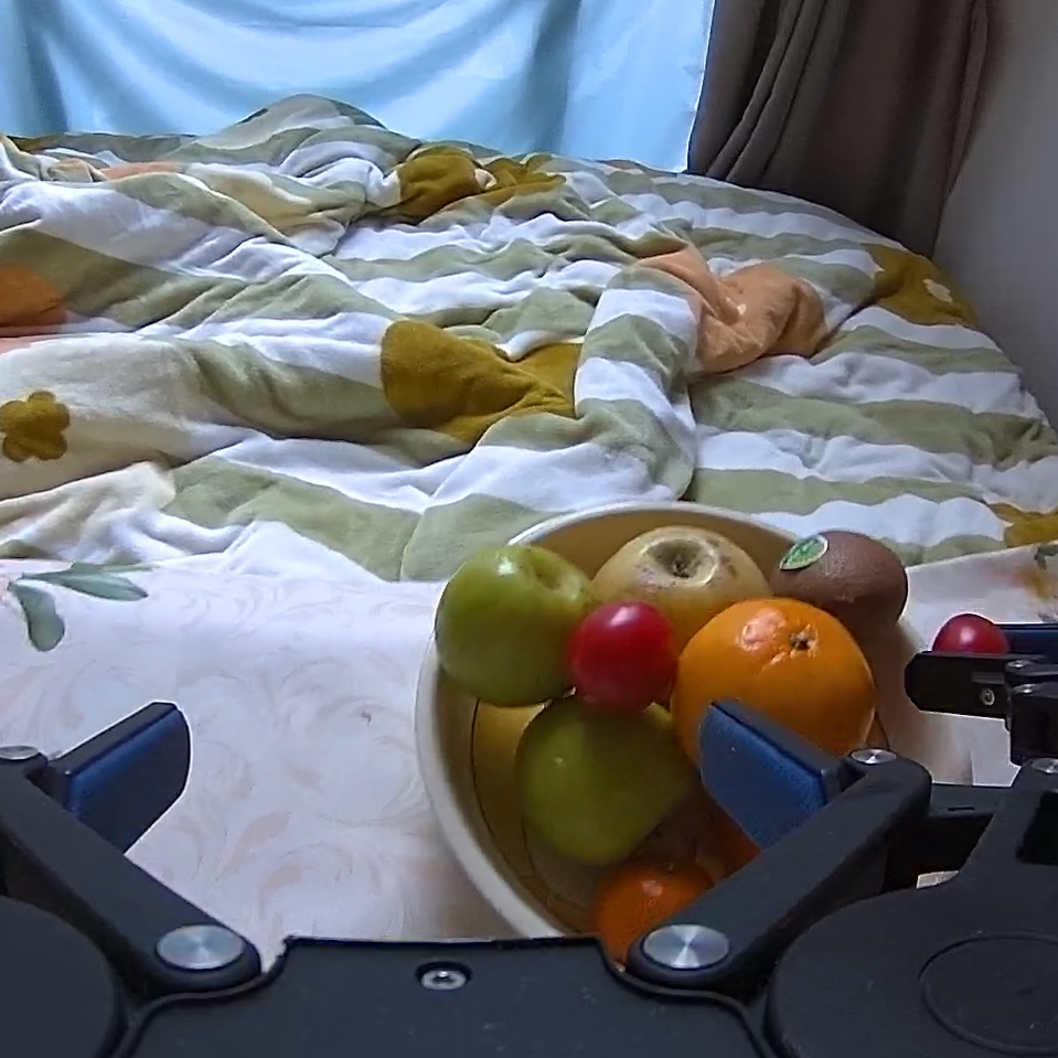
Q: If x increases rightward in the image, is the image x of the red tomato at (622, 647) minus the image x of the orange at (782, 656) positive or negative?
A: negative
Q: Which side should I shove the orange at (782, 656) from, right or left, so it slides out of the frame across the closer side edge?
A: left
